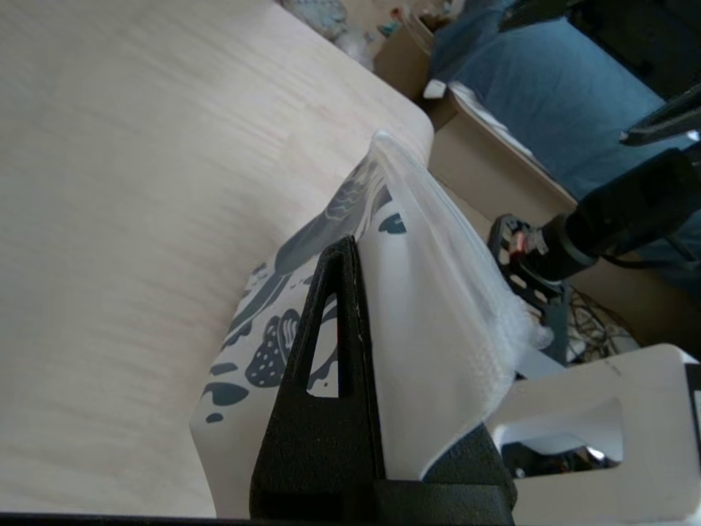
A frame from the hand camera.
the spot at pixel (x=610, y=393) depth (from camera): 41.9 centimeters
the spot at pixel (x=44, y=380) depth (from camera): 19.5 centimeters
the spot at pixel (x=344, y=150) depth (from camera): 36.7 centimeters
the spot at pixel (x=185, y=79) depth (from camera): 30.7 centimeters
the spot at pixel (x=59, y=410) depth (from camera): 19.3 centimeters
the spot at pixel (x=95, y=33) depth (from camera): 28.0 centimeters
